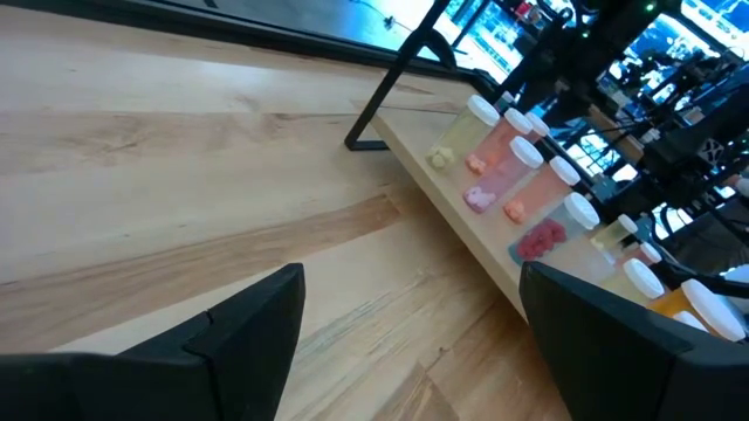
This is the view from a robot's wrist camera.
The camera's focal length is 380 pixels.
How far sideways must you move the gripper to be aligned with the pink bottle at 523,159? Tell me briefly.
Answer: Best guess: 3.6 inches to the right.
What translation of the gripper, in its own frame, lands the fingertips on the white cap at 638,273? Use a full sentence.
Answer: You'd move 6.1 inches to the right, 2.4 inches down and 4.6 inches forward.
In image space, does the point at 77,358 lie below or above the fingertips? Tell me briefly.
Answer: The point at 77,358 appears below the fingertips in the frame.
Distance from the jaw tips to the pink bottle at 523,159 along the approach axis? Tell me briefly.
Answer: 6.6 inches forward.
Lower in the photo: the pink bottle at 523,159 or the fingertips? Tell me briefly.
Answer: The fingertips are lower in the photo.
